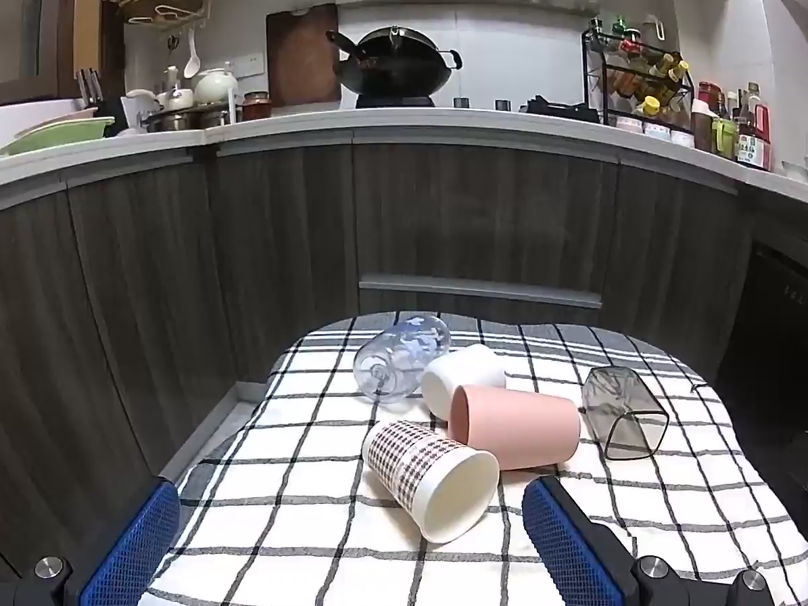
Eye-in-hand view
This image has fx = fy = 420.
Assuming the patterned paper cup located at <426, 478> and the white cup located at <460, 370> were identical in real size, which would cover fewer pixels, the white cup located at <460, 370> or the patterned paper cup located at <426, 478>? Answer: the white cup
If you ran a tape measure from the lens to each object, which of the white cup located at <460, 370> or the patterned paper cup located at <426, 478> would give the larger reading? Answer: the white cup
